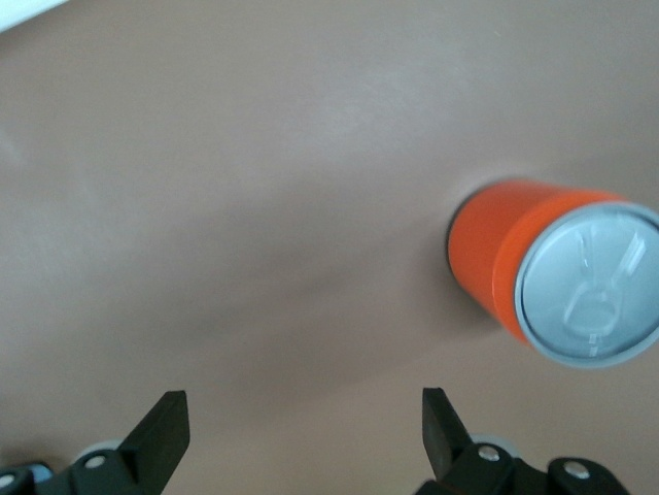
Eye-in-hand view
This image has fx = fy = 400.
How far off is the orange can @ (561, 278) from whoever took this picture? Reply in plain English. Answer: The scene depth at the orange can @ (561, 278) is 378mm.
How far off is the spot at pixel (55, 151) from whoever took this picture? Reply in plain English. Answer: The scene depth at the spot at pixel (55, 151) is 542mm.
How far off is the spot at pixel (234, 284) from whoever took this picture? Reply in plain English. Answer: The scene depth at the spot at pixel (234, 284) is 588mm.
